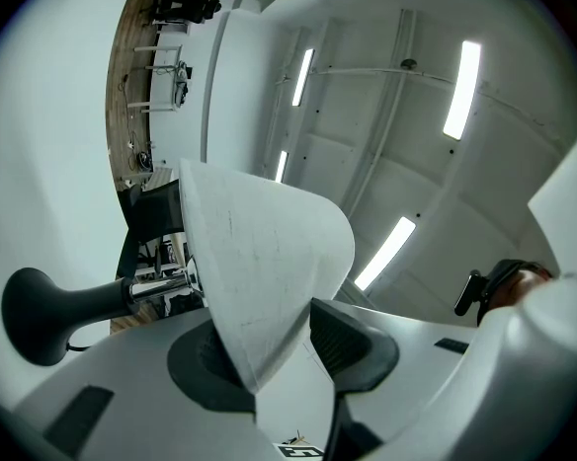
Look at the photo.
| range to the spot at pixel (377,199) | 7.6 ft |
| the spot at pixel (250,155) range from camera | 12.4 ft |
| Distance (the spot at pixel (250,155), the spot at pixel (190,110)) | 6.2 ft |
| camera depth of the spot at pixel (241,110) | 9.5 ft |
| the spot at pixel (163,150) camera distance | 8.3 ft |
